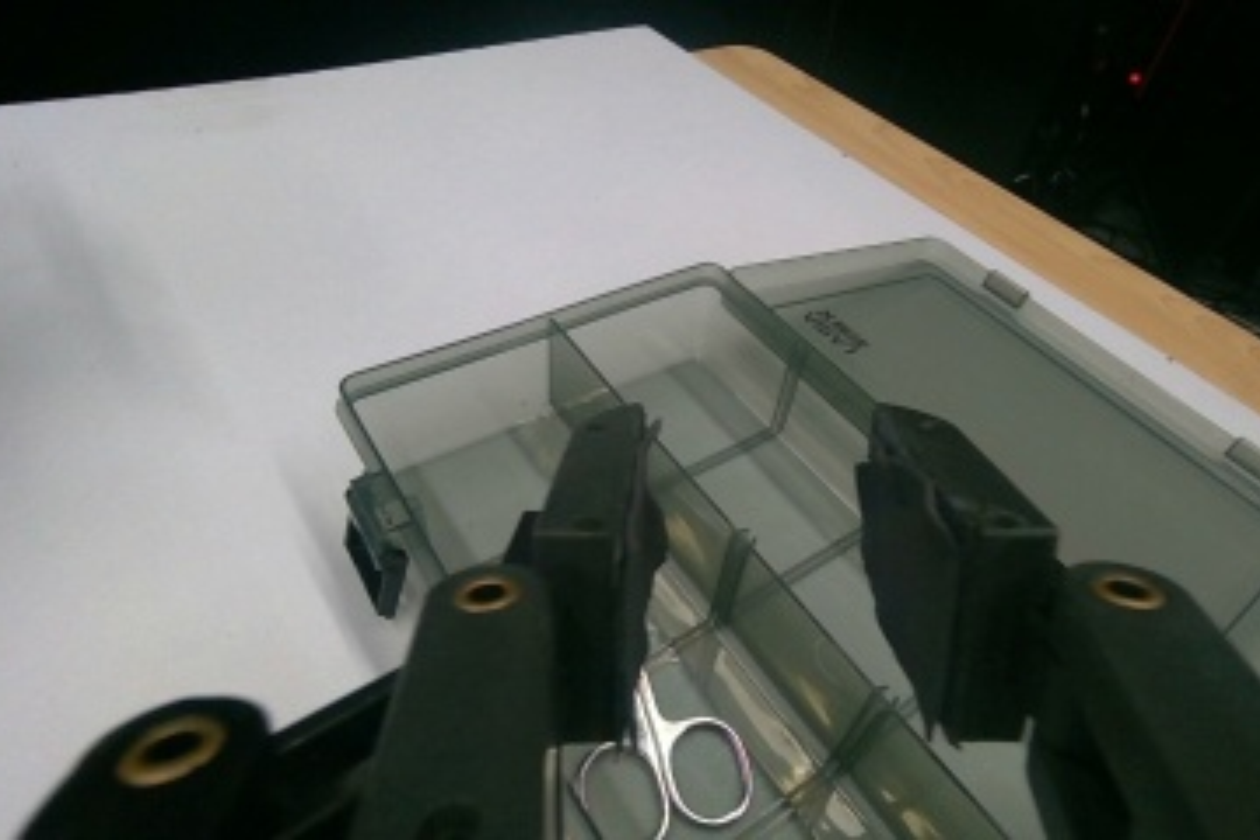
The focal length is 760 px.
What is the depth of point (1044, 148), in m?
1.523
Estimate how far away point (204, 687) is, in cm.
18.4
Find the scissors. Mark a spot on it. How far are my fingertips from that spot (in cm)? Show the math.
Where the fingertips would meet: pixel (751, 478), depth ~ 11.2 cm
Scissors: pixel (659, 733), depth ~ 18.8 cm
Ahead = object depth - fingertip depth = 18.8 - 11.2 = 7.6 cm
Right of the fingertips ~ -1.7 cm
Down from the fingertips ~ 6.9 cm
Distance = sqrt(ahead**2 + right**2 + down**2) = sqrt(7.6**2 + (-1.7)**2 + 6.9**2) = 10.4 cm
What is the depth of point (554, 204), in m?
0.356
